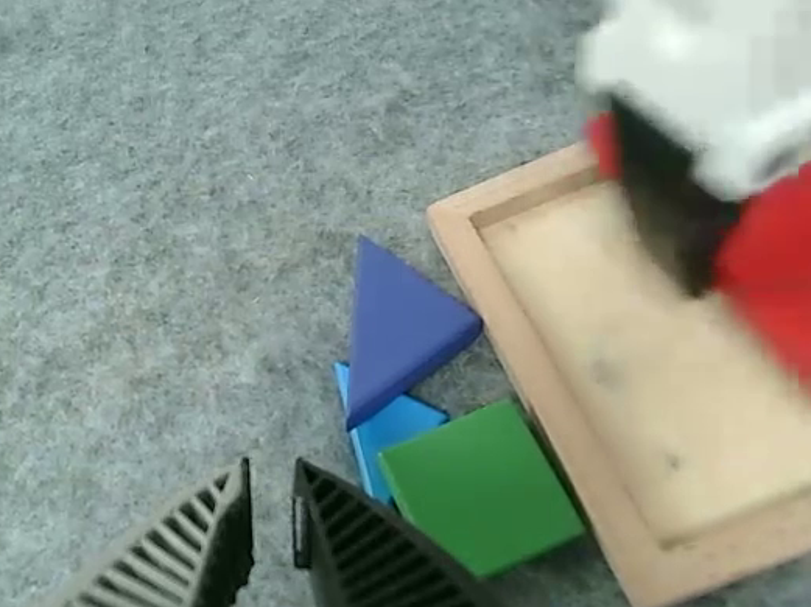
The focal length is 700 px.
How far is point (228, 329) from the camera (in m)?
0.21
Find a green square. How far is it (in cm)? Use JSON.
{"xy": [481, 484], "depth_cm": 16.2}
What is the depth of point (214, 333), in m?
0.22
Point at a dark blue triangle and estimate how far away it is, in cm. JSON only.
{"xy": [402, 319], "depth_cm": 19.2}
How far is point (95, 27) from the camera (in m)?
0.31
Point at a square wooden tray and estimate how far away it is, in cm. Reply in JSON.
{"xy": [559, 391], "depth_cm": 17.6}
